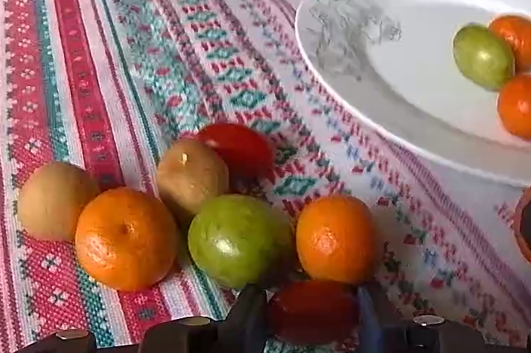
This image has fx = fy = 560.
**Question:** Suppose the yellowish fruit at pixel (x=57, y=190) gets towed away from the green fruit at pixel (x=238, y=238). Which side of the yellowish fruit at pixel (x=57, y=190) is at the front, left or right?
**Answer:** left

**Question:** Pulling the plate at pixel (x=376, y=30) to centre it in the picture: is the leading edge its right or left side?
**Answer:** left

**Question:** If someone pokes the left side of the yellowish fruit at pixel (x=57, y=190) from the camera's perspective, does it slide closer or farther with respect to the green fruit at pixel (x=238, y=238)?
**Answer:** closer

**Question:** If the plate at pixel (x=376, y=30) were pushed a little toward the left edge of the frame, would it get farther from the centre?
**Answer:** no

